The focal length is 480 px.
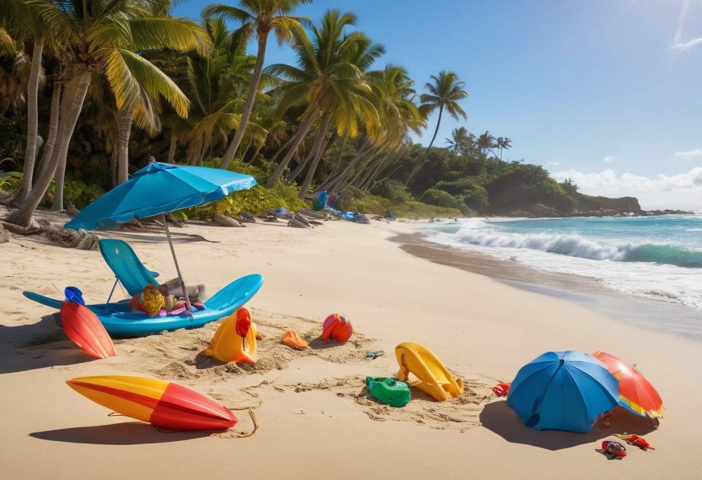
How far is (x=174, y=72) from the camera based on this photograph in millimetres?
18625

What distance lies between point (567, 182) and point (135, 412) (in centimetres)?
7803

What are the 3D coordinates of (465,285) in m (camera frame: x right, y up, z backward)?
(1.96, -0.78, -8.24)

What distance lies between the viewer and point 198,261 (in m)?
8.41

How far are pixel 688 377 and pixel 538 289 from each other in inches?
174

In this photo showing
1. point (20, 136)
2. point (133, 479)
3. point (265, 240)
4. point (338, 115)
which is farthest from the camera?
point (338, 115)

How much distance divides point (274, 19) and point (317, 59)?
245 inches

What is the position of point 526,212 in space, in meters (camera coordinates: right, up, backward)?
(23.54, 3.75, -64.56)

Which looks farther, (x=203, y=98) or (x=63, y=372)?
(x=203, y=98)

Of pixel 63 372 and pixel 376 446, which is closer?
pixel 376 446

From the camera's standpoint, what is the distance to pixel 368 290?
717 centimetres

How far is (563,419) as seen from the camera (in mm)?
2838

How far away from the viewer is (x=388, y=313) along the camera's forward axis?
19.1 feet

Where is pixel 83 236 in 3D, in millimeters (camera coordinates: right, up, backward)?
(-4543, 54, -8203)

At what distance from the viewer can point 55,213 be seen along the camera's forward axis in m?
12.2

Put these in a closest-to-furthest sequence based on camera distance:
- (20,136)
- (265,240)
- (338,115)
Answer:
(265,240)
(20,136)
(338,115)

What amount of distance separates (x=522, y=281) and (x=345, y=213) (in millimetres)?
17777

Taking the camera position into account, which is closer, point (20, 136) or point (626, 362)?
point (626, 362)

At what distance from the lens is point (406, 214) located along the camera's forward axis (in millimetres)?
39844

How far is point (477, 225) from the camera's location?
34688 mm

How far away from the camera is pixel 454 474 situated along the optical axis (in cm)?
238

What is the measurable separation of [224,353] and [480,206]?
58.0 metres

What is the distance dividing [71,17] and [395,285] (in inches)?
310
